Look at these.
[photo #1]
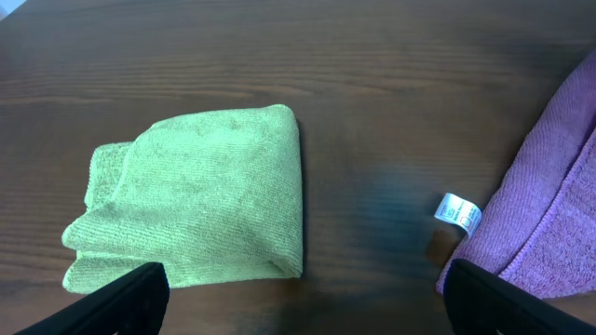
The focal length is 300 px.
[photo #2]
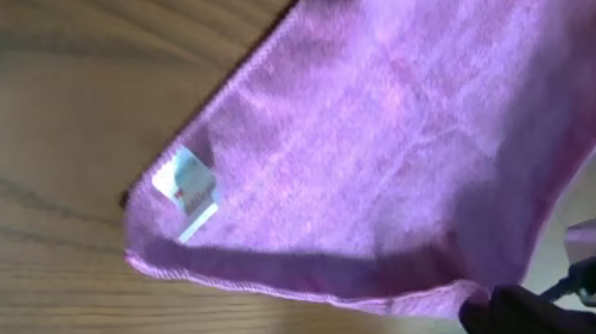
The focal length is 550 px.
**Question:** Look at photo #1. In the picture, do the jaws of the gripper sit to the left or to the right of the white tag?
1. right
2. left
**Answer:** 2. left

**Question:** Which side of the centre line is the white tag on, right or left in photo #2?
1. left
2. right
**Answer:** 1. left

